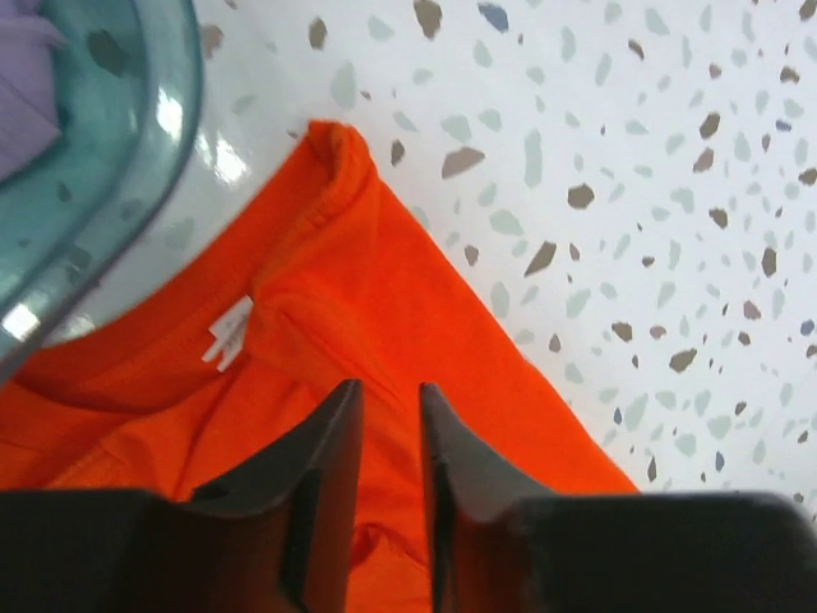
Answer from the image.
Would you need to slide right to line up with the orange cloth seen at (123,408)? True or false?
False.

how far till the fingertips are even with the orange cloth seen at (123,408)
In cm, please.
3.4 centimetres.

